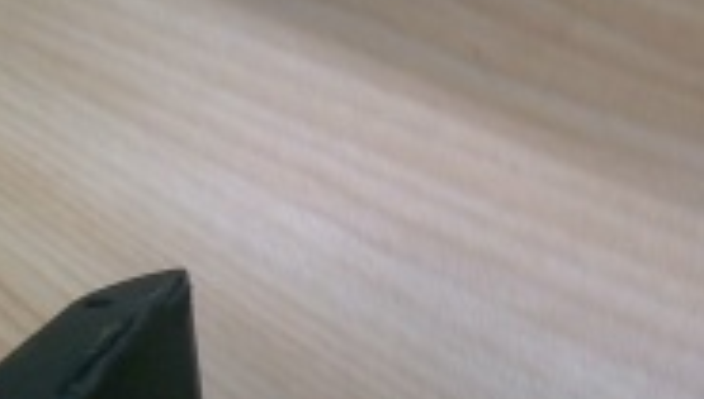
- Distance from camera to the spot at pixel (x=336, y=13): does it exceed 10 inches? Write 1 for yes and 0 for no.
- 0
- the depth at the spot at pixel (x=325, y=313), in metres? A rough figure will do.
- Looks like 0.13 metres.
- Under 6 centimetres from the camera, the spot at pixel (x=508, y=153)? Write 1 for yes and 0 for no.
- 0
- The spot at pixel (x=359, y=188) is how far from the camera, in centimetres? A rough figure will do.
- Roughly 15 centimetres.
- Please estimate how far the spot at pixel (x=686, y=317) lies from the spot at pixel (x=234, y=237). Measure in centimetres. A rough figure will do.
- About 7 centimetres.
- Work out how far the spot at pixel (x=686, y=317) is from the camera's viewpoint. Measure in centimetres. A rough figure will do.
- About 13 centimetres from the camera.
